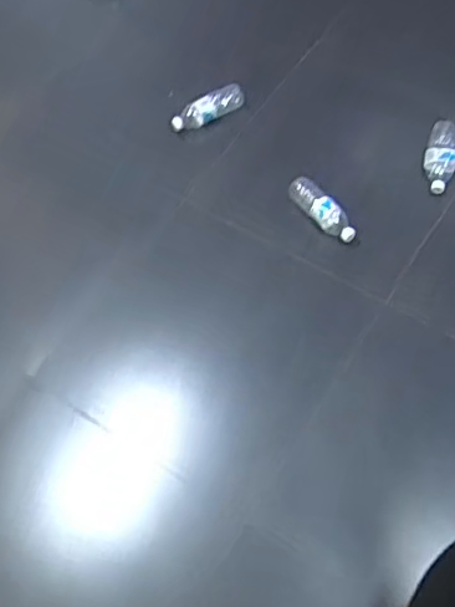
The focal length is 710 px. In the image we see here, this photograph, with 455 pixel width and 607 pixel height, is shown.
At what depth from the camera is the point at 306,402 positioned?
158.3 centimetres

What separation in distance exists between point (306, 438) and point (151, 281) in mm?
497

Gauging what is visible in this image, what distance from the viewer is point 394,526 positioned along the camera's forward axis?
1531mm

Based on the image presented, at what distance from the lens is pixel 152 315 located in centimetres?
160.1

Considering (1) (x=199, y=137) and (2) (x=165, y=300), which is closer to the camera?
(2) (x=165, y=300)

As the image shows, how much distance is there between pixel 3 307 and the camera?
62.38 inches

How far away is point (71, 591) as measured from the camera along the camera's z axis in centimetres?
138.4

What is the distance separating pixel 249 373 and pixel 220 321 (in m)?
0.134

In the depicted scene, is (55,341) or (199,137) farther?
(199,137)

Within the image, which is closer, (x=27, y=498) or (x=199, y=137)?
(x=27, y=498)

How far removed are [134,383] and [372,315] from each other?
555 millimetres

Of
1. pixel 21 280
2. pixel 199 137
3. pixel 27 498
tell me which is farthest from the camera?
pixel 199 137

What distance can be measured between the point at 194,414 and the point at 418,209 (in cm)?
71.1

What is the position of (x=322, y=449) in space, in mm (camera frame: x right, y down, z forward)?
(212, 326, 1569)

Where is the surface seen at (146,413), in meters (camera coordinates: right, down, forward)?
(-0.177, 0.239, 1.550)

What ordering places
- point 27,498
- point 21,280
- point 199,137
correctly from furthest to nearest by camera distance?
point 199,137 → point 21,280 → point 27,498

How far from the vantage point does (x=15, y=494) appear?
1.443 m

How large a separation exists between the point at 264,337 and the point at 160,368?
24.1 centimetres

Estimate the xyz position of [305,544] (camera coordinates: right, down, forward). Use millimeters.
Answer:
(166, 513, 1505)

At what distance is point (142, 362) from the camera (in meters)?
1.574

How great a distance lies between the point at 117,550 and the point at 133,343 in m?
0.433

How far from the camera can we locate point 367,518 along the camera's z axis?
60.41 inches

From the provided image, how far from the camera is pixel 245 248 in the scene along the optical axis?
1653mm
